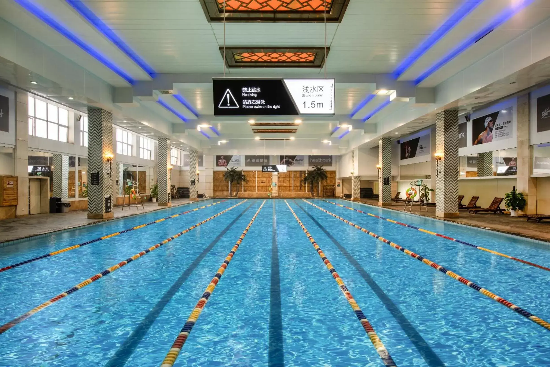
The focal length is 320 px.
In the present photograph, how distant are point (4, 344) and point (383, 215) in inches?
474

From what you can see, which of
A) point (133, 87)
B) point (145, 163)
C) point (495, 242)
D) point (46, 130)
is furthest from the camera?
point (145, 163)

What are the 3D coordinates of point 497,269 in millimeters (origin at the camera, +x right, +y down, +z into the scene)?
(3259, 1258, 4703)

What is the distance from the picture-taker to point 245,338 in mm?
2656

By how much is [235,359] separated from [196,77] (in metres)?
9.00

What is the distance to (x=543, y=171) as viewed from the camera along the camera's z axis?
402 inches

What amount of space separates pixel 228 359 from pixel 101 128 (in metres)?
10.3

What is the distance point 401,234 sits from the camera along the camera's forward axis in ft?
26.1

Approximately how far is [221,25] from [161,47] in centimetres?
201

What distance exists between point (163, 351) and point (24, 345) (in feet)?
3.67

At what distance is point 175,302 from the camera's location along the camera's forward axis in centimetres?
348

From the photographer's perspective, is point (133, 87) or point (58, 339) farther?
point (133, 87)

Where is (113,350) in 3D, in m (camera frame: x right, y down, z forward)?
(-1.25, 1.29, 2.47)

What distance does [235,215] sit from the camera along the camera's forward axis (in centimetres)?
1296

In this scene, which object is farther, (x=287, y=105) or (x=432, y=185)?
(x=432, y=185)

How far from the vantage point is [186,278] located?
14.2 feet

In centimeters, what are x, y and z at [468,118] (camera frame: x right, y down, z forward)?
(834, -280, 1382)

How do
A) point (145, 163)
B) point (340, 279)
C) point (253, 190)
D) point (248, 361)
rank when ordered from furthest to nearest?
point (253, 190) > point (145, 163) > point (340, 279) > point (248, 361)

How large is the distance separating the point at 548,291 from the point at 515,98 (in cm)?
996

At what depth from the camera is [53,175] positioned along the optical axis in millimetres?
13750

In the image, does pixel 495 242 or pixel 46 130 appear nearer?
pixel 495 242

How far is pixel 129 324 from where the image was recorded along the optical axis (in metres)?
2.93

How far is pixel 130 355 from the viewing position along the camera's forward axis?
2.40 m
